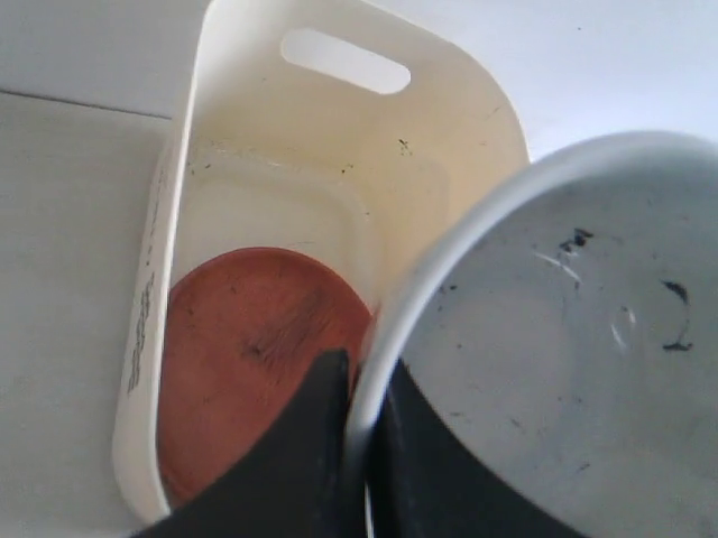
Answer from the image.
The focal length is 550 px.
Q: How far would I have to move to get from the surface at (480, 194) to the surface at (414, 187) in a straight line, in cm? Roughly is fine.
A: 6 centimetres.
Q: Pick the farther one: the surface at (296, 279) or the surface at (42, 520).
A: The surface at (296, 279).
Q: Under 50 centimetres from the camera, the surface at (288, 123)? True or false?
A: True.
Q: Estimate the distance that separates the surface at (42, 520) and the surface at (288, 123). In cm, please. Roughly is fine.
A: 24 centimetres.
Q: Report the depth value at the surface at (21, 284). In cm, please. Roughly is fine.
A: 28 centimetres.
